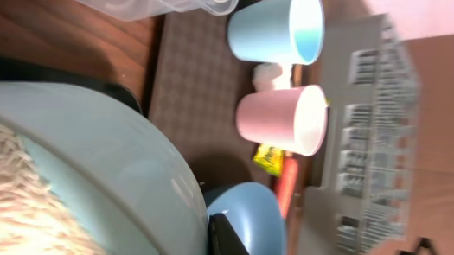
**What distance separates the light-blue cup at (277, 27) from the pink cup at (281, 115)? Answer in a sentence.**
My estimate is 0.086 metres.

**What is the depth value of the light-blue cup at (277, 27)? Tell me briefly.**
Roughly 0.265 metres.

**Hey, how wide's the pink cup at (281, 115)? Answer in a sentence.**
My estimate is 0.062 metres.

